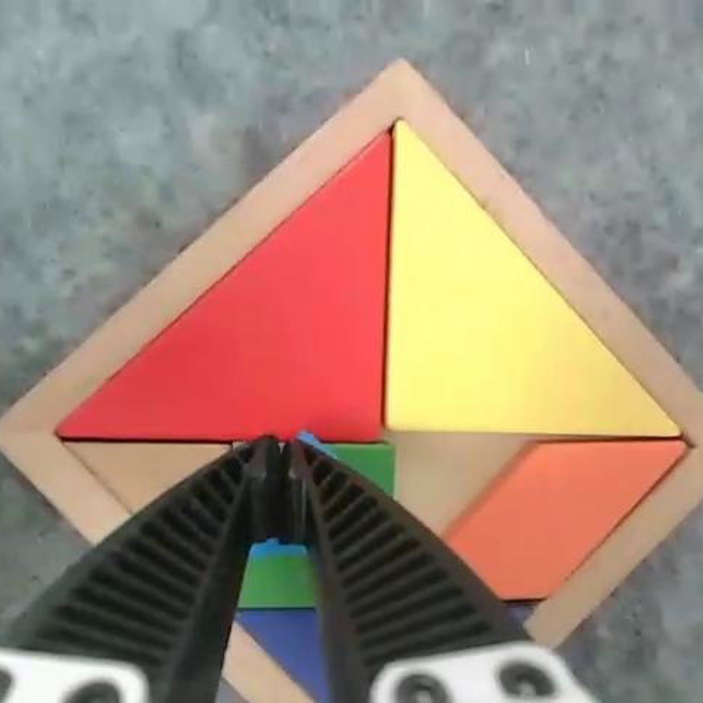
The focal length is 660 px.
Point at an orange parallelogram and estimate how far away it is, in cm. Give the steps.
Pixel: (563, 497)
Edges: (521, 453), (608, 535)
Apparent size = sqrt((608 - 521)**2 + (535 - 453)**2) = 120 px
Actual size ~ 2.8 cm
Distance = focal length * actual size / apparent size = 660 * 2.8 / 120 = 15.4 cm
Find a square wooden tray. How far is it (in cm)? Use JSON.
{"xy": [196, 277], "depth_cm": 14.6}
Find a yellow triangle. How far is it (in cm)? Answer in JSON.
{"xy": [476, 321], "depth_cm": 15.0}
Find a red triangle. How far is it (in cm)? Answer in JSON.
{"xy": [270, 339], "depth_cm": 14.6}
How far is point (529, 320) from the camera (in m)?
0.151
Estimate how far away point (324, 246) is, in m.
0.147
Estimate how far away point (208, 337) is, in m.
0.146
